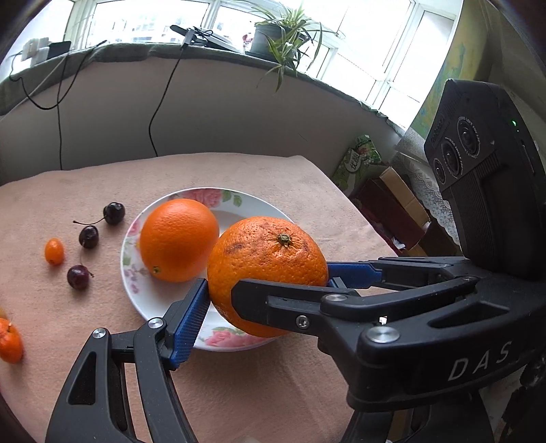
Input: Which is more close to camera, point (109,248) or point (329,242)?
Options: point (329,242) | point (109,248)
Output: point (109,248)
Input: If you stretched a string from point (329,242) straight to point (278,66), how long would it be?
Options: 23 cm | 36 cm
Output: 36 cm
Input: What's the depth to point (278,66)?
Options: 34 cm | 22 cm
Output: 34 cm
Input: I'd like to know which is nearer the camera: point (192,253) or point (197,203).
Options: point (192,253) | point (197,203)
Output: point (192,253)
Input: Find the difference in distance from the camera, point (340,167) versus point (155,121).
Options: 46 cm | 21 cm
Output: 46 cm
